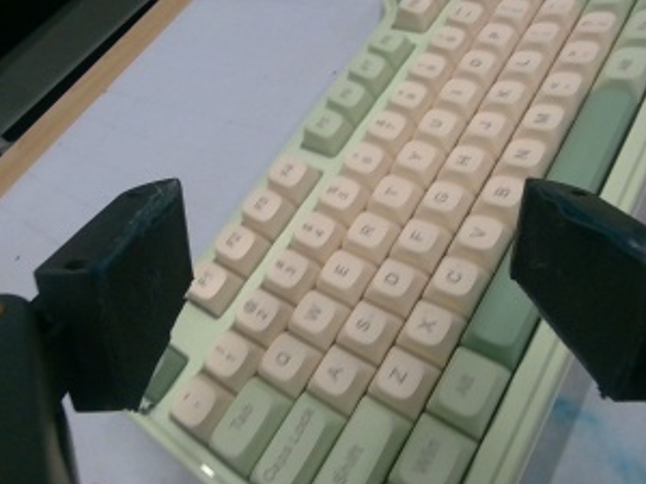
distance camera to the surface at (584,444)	144 mm.
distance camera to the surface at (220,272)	183 mm.
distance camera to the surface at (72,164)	338 mm.
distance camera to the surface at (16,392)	56 mm.
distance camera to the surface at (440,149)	190 mm.
